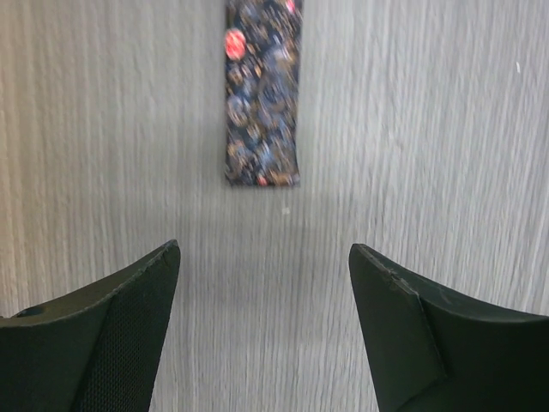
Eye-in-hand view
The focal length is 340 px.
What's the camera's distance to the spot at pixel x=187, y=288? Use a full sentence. The spot at pixel x=187, y=288 has a depth from the camera of 0.194 m.
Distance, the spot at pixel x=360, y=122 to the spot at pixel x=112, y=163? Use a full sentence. The distance of the spot at pixel x=360, y=122 from the spot at pixel x=112, y=163 is about 0.136 m.
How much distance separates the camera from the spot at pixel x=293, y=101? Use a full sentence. In this image, the depth of the spot at pixel x=293, y=101 is roughly 0.178 m.
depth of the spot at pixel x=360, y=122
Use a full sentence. Looking through the camera, the spot at pixel x=360, y=122 is about 0.180 m away.
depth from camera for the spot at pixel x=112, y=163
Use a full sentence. Looking through the camera, the spot at pixel x=112, y=163 is about 0.184 m away.
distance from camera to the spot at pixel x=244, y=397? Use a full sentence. The photo places the spot at pixel x=244, y=397 at a depth of 0.205 m.
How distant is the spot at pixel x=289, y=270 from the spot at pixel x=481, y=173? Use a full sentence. A straight line from the spot at pixel x=481, y=173 to the spot at pixel x=289, y=270 would be 0.119 m long.
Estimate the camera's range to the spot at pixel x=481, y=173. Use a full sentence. In camera coordinates, the spot at pixel x=481, y=173 has a depth of 0.183 m.
